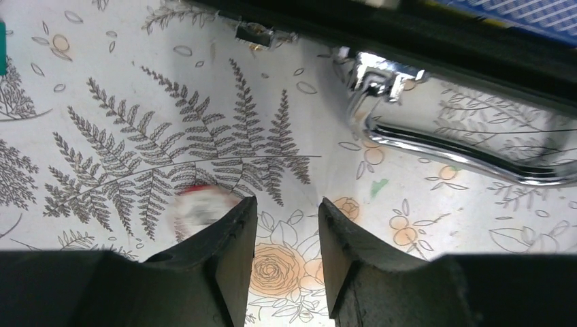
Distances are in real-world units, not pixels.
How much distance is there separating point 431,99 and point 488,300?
124mm

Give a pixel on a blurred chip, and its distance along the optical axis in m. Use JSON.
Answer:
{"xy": [200, 207], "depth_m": 0.164}

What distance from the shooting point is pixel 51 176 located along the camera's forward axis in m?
0.16

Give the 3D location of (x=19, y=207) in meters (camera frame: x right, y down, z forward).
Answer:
(-0.159, 0.024, 0.171)

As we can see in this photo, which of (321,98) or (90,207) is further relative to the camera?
(90,207)

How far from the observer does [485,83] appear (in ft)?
0.33

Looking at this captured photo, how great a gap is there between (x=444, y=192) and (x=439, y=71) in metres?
0.08

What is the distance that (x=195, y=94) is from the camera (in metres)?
0.14

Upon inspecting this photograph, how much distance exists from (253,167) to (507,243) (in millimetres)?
147

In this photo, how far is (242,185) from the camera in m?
0.16

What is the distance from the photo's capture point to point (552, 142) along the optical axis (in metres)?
0.14

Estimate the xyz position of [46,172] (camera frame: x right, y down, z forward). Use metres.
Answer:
(-0.136, 0.003, 0.161)

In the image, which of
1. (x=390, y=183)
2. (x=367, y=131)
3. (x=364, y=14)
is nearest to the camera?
(x=364, y=14)

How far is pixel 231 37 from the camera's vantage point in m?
0.13

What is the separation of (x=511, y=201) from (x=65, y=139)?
0.782 feet

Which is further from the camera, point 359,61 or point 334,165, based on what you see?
point 334,165

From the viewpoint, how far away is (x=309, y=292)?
0.592 ft

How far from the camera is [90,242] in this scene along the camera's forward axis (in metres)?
0.18
